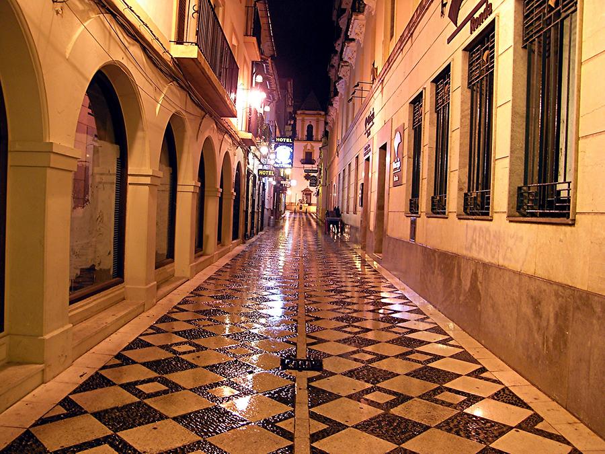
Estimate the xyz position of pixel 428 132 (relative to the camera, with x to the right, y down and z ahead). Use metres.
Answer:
(2.48, -1.87, 8.97)

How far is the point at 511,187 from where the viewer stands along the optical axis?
16.6ft

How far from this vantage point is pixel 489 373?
4.61 m

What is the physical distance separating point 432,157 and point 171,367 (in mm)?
6392

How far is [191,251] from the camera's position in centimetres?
985

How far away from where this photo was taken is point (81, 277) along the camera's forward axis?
5910mm

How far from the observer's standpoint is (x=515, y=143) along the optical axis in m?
5.06

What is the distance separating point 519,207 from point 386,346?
222cm

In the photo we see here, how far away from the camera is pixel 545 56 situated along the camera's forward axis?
15.5 feet

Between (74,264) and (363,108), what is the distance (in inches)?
613

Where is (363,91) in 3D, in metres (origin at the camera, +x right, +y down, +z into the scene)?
(2.66, -5.93, 19.89)

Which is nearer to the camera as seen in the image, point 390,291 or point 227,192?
point 390,291

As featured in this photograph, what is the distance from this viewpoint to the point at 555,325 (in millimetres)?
3898

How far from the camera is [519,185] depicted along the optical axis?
5043 millimetres

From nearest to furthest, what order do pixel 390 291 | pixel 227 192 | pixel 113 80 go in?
pixel 113 80, pixel 390 291, pixel 227 192

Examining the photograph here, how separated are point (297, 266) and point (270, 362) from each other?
25.7 feet

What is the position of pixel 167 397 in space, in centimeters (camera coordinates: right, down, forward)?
(-113, 143, 381)

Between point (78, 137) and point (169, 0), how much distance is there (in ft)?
11.2

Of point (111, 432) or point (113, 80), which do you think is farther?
point (113, 80)

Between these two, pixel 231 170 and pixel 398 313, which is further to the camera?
pixel 231 170

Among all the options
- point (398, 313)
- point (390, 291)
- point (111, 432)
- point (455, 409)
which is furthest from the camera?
point (390, 291)

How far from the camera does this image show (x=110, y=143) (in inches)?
260

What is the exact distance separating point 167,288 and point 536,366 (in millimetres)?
6122
